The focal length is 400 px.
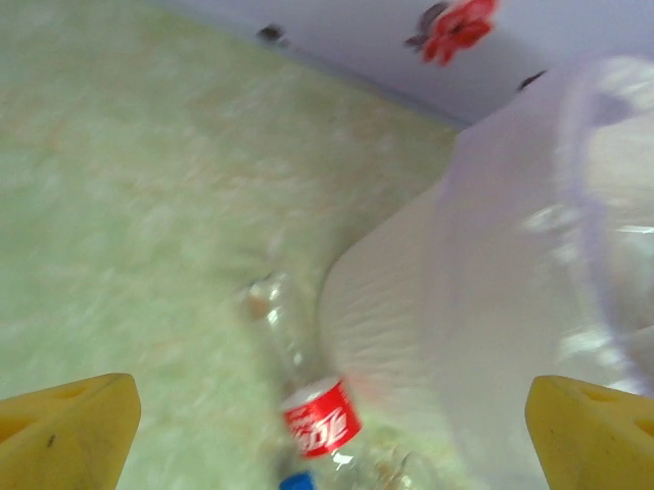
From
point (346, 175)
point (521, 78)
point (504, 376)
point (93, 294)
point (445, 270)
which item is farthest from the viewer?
point (521, 78)

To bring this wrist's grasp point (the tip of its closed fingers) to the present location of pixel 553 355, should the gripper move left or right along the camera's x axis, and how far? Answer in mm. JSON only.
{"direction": "right", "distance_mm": 89}

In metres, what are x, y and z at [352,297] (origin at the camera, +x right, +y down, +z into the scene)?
(0.022, 0.046, 0.348)

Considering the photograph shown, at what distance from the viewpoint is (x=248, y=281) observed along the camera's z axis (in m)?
0.41

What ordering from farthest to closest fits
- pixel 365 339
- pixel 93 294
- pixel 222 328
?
pixel 222 328 → pixel 93 294 → pixel 365 339

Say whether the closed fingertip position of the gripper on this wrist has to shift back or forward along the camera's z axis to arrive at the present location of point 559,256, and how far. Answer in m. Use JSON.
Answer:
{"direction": "forward", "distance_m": 0.063}

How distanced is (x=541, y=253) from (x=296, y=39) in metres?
0.47

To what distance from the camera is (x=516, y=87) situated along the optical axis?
22.58 inches

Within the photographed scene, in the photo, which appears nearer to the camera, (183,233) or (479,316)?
(479,316)

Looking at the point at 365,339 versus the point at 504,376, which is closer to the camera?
the point at 504,376

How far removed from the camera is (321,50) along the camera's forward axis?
0.54m

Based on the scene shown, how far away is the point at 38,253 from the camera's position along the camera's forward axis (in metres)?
0.34

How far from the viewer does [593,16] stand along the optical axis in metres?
0.47

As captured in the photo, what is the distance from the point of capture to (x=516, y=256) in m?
0.17

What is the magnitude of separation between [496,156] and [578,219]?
0.203ft

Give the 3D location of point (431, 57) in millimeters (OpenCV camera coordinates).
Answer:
(141, -252, 538)

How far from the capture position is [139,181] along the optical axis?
38.7 cm

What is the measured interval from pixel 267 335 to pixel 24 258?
21.8 cm

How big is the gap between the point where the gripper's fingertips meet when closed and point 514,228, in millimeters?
121

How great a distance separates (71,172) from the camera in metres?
0.36

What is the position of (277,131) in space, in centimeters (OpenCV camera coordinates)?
(-5.8, -13.3, 47.1)

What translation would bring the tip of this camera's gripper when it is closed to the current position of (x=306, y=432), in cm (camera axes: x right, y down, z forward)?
(-1.9, 12.8, 24.1)

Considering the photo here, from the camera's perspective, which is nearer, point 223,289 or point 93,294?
point 93,294

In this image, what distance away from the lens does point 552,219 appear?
0.16m

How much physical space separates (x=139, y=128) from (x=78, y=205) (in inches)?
3.92

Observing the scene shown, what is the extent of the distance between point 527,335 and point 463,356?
3.7cm

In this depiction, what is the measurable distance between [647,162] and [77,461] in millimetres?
395
